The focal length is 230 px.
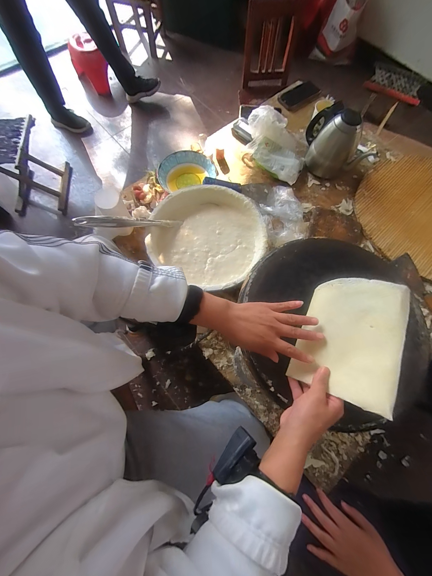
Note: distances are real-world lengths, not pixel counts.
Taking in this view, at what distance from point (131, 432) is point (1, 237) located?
0.423 m

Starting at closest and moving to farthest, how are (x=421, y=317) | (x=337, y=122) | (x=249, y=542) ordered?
(x=249, y=542)
(x=421, y=317)
(x=337, y=122)

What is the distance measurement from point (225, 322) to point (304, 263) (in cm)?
23.4

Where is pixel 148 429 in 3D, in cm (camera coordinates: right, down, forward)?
(-14.3, 30.0, 48.2)

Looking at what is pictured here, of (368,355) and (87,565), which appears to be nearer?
(87,565)

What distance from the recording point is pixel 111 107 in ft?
5.279

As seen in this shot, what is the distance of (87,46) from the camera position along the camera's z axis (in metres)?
1.301

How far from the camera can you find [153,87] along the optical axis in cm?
138.7

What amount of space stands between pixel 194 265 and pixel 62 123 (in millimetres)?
1444

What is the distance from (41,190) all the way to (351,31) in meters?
2.175

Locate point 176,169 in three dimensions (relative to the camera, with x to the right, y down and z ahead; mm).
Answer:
(-122, -367, 704)

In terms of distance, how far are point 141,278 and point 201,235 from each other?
30.7 centimetres

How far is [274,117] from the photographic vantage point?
2.331 ft

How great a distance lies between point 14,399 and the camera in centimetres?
21.1

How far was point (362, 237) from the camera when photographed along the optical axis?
681 mm

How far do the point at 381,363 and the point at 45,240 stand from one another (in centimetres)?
47.2

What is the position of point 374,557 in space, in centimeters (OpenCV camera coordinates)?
(26.7, 45.7, 38.5)

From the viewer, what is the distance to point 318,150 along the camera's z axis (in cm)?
70.4

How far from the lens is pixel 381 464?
887mm

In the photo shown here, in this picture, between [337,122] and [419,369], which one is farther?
[337,122]

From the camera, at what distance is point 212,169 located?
696 millimetres

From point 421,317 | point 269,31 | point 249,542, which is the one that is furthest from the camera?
point 269,31

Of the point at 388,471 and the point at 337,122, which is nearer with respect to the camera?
the point at 337,122
